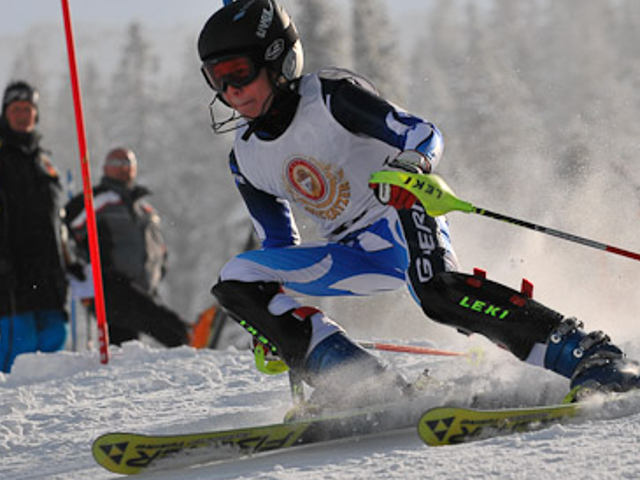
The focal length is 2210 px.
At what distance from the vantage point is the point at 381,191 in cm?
732

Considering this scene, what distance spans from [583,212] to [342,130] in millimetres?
9881

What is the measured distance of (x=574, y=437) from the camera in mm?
5958

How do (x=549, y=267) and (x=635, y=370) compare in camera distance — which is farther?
(x=549, y=267)

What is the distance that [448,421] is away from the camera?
247 inches

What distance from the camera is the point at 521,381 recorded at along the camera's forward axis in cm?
789

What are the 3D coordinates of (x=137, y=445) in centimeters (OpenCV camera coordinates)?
(-55, 62, 663)

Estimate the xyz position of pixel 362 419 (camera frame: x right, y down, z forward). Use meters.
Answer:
(0.14, 0.58, 7.14)

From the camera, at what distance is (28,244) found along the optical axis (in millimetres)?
14838

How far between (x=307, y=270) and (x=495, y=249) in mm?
9161

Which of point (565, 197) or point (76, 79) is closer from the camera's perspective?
point (76, 79)

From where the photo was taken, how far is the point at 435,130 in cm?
774

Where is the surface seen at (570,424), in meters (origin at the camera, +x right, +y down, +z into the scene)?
(0.73, 0.54, 6.43)

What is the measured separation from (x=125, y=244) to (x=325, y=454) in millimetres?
11148

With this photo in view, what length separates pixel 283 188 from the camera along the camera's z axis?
28.2 ft

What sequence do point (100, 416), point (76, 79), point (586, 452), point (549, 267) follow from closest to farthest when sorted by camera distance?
point (586, 452), point (100, 416), point (76, 79), point (549, 267)

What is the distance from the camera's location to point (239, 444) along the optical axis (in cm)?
688

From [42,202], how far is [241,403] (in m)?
5.20

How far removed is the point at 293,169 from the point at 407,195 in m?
1.13

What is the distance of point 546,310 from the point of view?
24.2 ft

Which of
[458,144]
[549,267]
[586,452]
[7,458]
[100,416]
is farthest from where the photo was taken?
[458,144]

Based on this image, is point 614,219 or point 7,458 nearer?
point 7,458

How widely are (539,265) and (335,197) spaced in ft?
29.5
